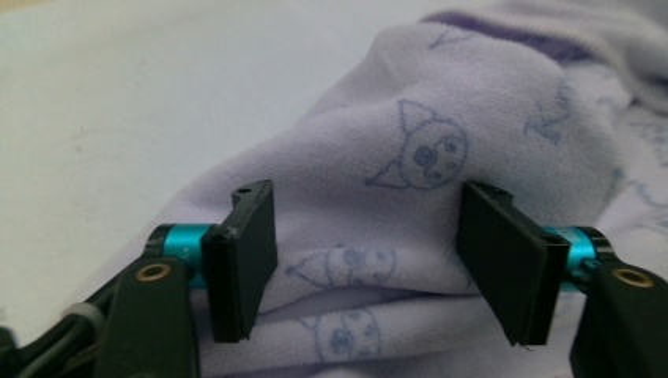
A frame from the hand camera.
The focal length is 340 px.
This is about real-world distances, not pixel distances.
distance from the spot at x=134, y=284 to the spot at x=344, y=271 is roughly 52 mm
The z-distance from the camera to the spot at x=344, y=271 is 96 mm.
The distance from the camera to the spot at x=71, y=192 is 139 mm.
